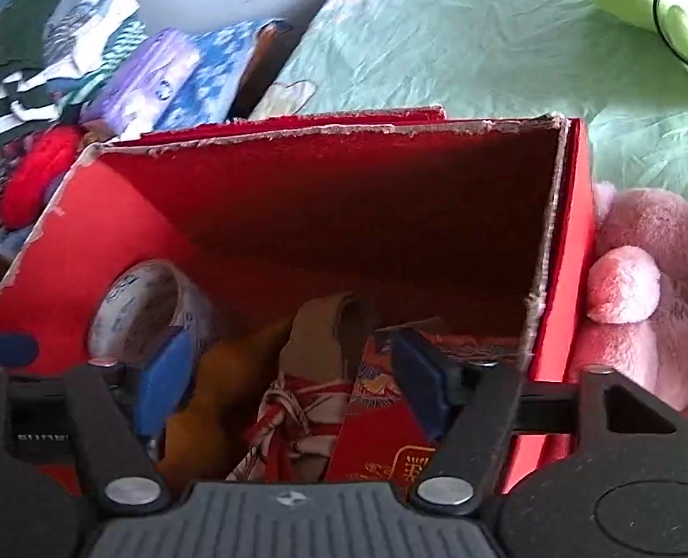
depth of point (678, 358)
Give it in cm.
16.6 cm or so.
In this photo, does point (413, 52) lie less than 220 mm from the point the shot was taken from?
No
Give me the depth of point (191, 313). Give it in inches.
It's about 12.0 in away.
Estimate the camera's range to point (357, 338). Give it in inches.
I'd say 10.6 in.
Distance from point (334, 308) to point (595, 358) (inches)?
Looks like 5.7 in.
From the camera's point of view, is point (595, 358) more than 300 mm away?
No
